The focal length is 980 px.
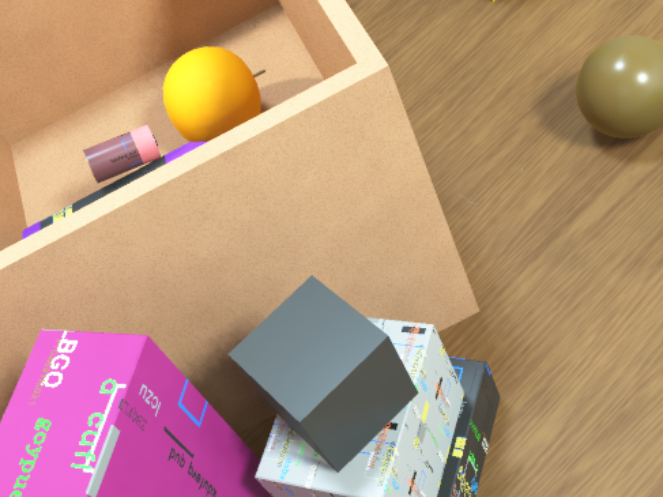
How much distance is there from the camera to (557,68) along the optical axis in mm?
731

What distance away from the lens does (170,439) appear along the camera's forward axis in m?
0.433

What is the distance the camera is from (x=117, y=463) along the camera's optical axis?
0.395 metres

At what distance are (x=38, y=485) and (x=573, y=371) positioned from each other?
329 millimetres

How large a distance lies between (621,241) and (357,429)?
0.262 m

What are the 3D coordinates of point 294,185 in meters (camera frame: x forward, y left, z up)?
(0.496, 0.019, 0.032)

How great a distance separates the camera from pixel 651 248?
2.025 ft

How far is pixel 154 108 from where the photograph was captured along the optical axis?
85.1cm

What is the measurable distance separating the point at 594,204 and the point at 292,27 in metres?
0.333

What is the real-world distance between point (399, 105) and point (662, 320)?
0.224m

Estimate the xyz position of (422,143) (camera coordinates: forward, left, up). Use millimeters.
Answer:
(730, -67, 78)

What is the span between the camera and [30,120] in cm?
87.5

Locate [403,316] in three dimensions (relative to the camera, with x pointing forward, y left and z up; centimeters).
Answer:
(60.5, -4.5, -4.2)

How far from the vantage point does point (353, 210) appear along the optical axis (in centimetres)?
52.3

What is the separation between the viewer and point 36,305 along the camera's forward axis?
0.491 m

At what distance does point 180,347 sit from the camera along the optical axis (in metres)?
0.553
